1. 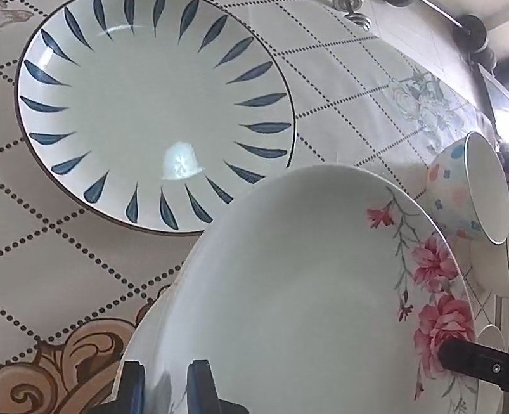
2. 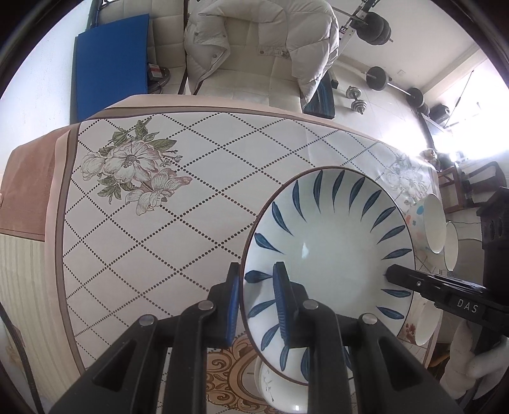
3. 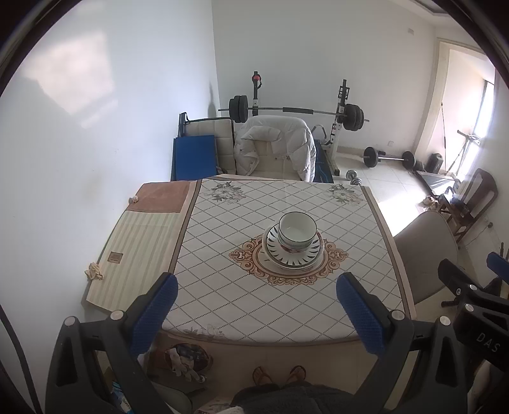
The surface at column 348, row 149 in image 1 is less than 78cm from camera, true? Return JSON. {"answer": true}
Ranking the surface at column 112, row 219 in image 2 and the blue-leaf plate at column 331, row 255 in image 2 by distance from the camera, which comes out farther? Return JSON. {"answer": "surface at column 112, row 219 in image 2"}
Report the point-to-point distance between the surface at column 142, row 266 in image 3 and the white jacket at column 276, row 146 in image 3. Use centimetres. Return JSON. {"answer_cm": 112.8}
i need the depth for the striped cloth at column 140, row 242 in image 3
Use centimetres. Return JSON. {"answer_cm": 68.3}
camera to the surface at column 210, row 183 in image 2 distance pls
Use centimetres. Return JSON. {"answer_cm": 24.9}
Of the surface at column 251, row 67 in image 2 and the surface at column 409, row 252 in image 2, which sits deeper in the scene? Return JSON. {"answer": "surface at column 251, row 67 in image 2"}
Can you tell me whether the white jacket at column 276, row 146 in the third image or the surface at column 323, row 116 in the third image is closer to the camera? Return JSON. {"answer": "white jacket at column 276, row 146 in the third image"}
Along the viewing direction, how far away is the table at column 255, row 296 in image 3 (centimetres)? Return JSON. {"answer_cm": 54.5}
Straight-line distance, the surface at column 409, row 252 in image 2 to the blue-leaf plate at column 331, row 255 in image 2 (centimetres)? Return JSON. {"answer_cm": 9.4}
